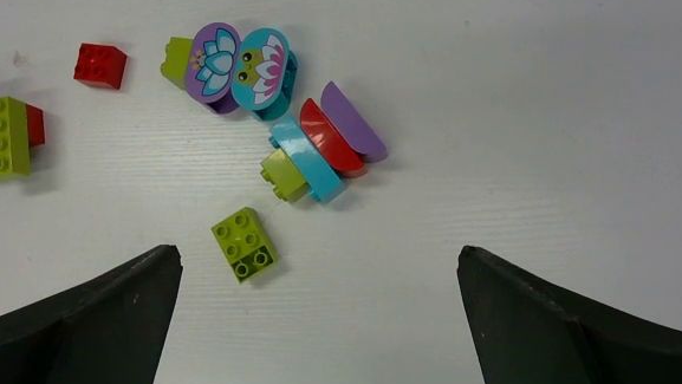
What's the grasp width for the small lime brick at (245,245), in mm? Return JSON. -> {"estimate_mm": 34}
